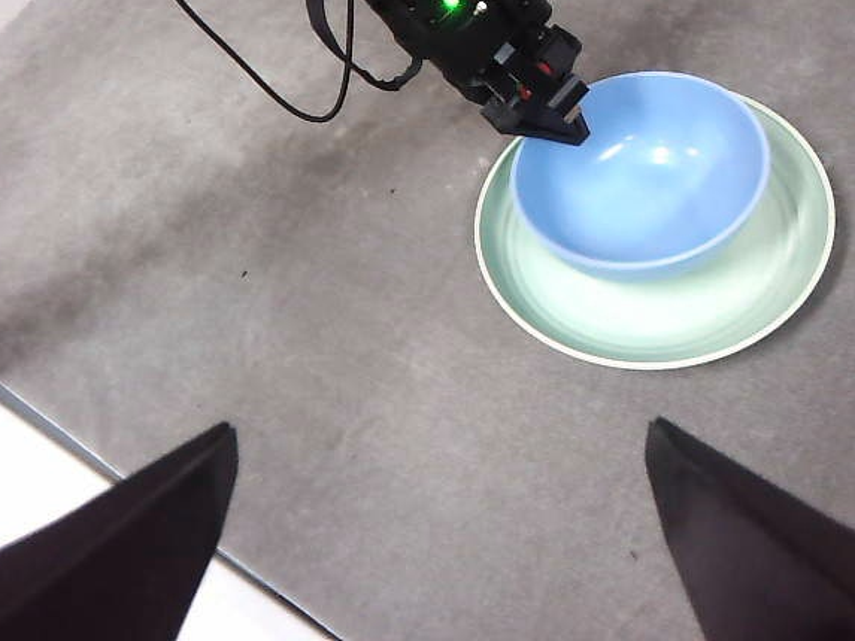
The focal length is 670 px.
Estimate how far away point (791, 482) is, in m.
0.33
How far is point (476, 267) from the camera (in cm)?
43.4
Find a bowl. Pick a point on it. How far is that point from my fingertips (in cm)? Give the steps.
Where the fingertips would meet: at (447, 442), depth ~ 12.3 cm
Bowl: at (639, 166), depth ~ 43.2 cm
Ahead = object depth - fingertip depth = 43.2 - 12.3 = 30.9 cm
Right of the fingertips ~ 12.6 cm
Down from the fingertips ~ -10.4 cm
Straight-line distance = sqrt(ahead**2 + right**2 + down**2) = sqrt(30.9**2 + 12.6**2 + (-10.4)**2) = 35.0 cm
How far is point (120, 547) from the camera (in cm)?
8.6
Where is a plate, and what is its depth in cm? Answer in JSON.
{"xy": [669, 319], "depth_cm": 38.0}
